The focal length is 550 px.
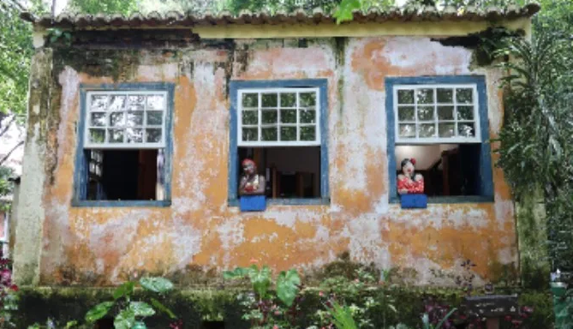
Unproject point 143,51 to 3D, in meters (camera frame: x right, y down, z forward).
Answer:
(-2.01, -1.58, 7.70)

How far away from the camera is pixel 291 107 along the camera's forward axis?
24.5ft

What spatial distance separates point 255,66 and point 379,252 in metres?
3.04

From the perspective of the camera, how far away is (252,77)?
7558 millimetres

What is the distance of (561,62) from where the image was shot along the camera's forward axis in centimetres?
600

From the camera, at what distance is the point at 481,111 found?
23.6 ft

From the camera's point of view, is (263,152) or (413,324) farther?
(263,152)

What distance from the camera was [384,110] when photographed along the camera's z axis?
736cm

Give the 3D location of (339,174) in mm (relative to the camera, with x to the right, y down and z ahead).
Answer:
(713, 132, 7306)

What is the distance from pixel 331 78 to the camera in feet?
24.5

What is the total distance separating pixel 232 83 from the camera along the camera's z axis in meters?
7.56

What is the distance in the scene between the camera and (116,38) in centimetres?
775

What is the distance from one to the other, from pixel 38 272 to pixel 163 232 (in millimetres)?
1740

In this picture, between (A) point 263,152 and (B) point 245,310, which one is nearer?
(B) point 245,310

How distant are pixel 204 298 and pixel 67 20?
420cm

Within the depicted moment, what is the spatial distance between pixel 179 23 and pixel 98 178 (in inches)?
118

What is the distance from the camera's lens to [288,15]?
721cm

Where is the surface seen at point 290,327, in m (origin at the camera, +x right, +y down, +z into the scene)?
(0.05, 1.92, 6.48)

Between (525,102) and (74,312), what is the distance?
20.8ft

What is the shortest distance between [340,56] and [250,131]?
162cm
